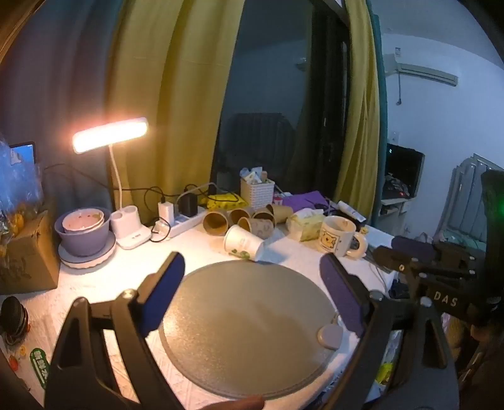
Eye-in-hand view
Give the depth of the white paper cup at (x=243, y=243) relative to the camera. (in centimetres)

Somewhere near 42.6cm.

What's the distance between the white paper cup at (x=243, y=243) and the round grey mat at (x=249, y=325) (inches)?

My estimate is 7.5in.

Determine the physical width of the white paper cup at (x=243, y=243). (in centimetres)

8.4cm

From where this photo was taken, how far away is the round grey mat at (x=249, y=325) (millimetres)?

Roughly 270mm.

